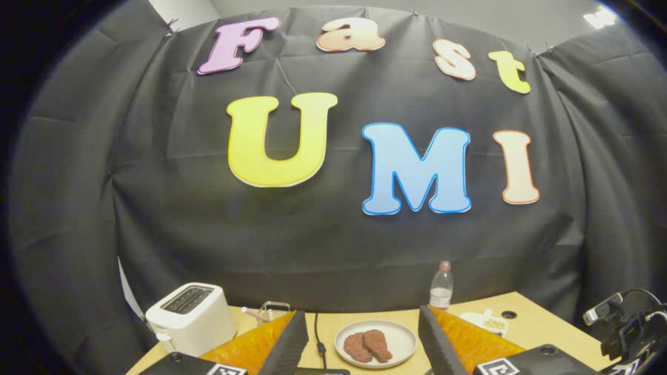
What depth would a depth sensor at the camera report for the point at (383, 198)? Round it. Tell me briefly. That's 25 inches.
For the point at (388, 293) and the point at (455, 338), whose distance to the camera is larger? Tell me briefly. I'd go with the point at (388, 293).
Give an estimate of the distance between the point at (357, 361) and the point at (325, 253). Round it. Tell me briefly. roughly 14 inches
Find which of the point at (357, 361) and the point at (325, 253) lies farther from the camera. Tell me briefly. That's the point at (325, 253).
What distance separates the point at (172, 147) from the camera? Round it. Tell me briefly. 25 inches from the camera.
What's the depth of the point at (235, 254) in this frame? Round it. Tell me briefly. It's about 25 inches away.
